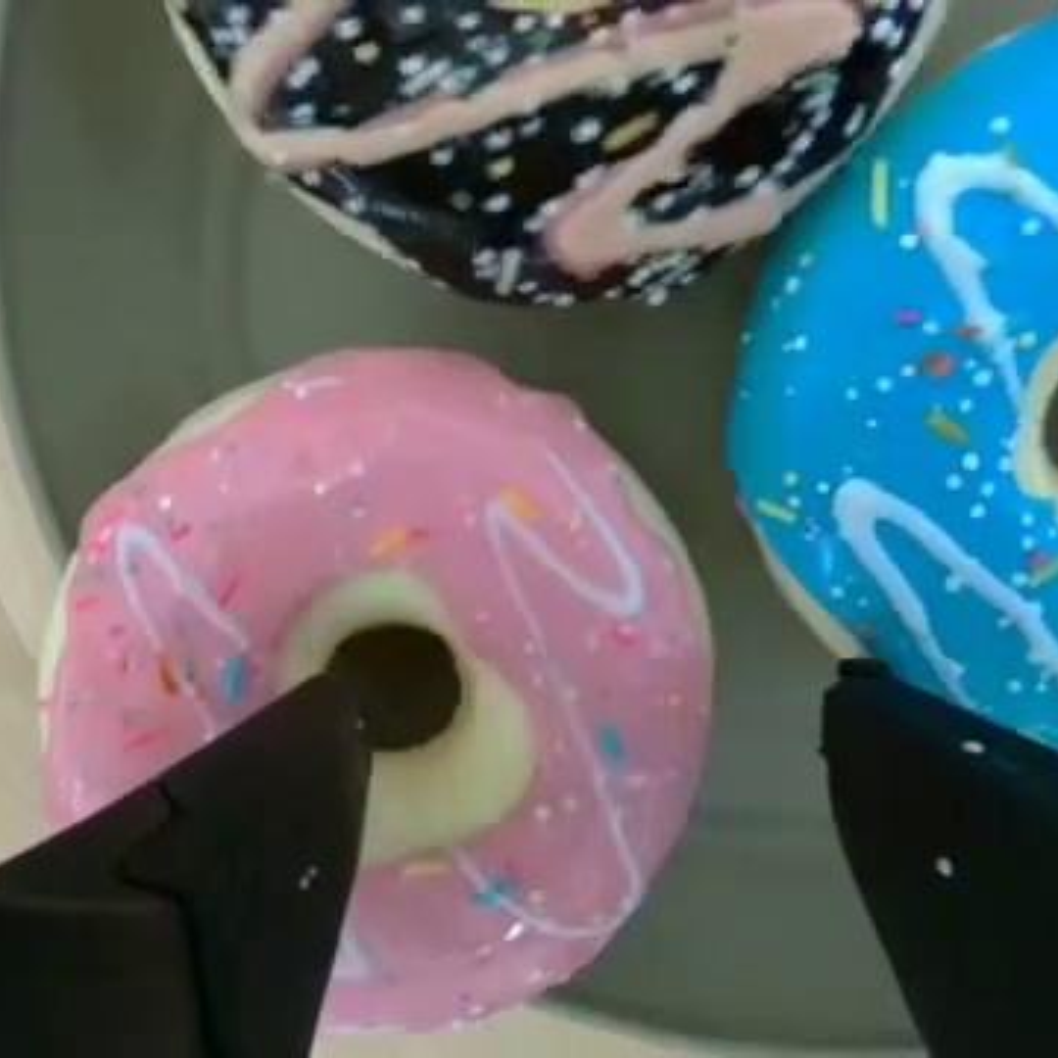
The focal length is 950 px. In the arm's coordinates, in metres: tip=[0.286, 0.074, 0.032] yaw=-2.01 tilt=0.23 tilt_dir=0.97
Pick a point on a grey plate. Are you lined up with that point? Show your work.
Grey plate: pixel (104, 265)
Where the gripper would land: (600, 683)
Error right in the picture ≈ -0.076 m
Error up in the picture ≈ 0.045 m
Picture right, in the arm's axes = (cos(yaw), sin(yaw)) = (cos(-2.01), sin(-2.01)) = (-0.425, -0.905)
Picture up, in the arm's axes = (-sin(yaw), cos(yaw)) = (0.905, -0.425)
Move = error right × picture right + error up × picture up = -0.076 × (-0.425, -0.905) + 0.045 × (0.905, -0.425) = (0.073, 0.050) m
New position = tip + move = (0.286, 0.074) + (0.073, 0.050) = (0.359, 0.124) m
Distance to move = √(0.073² + 0.050²) = 0.088 m
Lined up (within 0.02 m)? 0.088 ≥ 0.02, so no
